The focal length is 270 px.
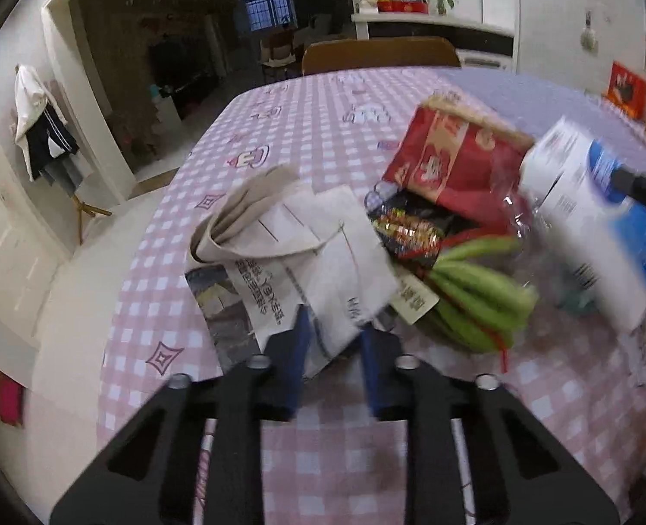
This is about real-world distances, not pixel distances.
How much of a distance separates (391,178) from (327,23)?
4.846 m

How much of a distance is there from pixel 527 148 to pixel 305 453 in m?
0.238

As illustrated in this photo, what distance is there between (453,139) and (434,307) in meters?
0.125

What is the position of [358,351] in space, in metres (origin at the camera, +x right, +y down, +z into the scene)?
(0.019, 0.048, 0.138)

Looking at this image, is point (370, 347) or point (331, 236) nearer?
point (370, 347)

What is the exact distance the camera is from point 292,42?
101.43 inches

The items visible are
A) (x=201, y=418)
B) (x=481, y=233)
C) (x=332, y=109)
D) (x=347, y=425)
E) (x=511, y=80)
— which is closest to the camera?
(x=201, y=418)

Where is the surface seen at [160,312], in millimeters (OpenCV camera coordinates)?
(-125, 39, 175)

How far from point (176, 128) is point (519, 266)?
3896 millimetres

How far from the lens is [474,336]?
4.60 inches

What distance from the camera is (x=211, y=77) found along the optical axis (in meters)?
3.776

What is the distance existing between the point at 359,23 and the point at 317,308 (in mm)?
1512

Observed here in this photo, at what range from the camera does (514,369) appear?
0.111 m

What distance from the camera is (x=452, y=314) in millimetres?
124

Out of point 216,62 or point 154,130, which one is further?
point 216,62

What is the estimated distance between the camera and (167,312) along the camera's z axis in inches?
6.82

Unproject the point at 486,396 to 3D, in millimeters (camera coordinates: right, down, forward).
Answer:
(46, 39, 59)

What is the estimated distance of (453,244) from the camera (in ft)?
0.452

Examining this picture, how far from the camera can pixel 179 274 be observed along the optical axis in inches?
7.67

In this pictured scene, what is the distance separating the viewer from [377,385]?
74mm

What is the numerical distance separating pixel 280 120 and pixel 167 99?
11.684 ft

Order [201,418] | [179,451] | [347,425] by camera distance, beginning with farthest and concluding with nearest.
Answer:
[347,425]
[201,418]
[179,451]

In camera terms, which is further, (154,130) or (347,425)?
(154,130)
